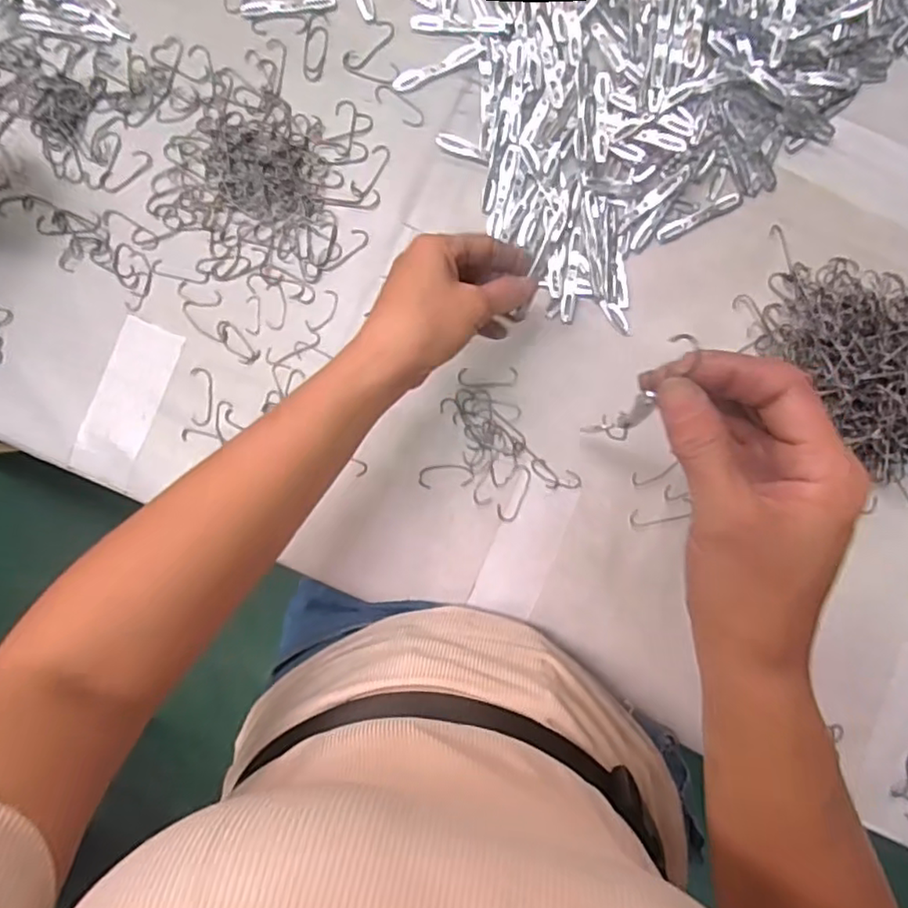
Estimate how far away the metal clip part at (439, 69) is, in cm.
45.1
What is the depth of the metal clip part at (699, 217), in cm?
45.3
